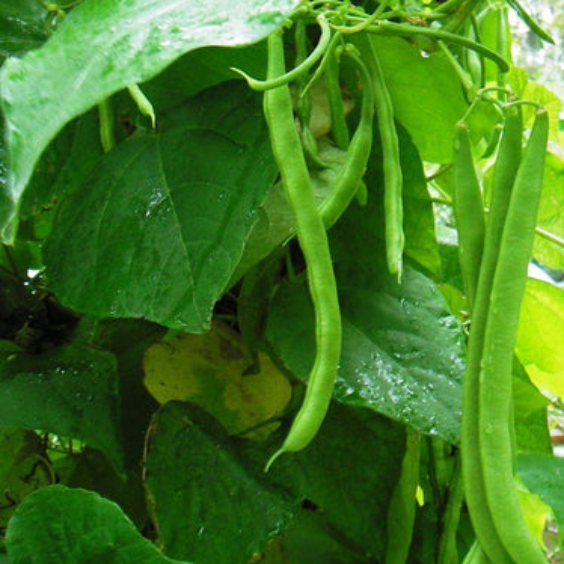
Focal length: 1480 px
the shaded leaf near 156,226 distance from lens	52.7 cm
the curved bean pod near 311,254 depth estimate	49.6 cm
the shaded leaf near 156,226 width estimate	8.7 cm
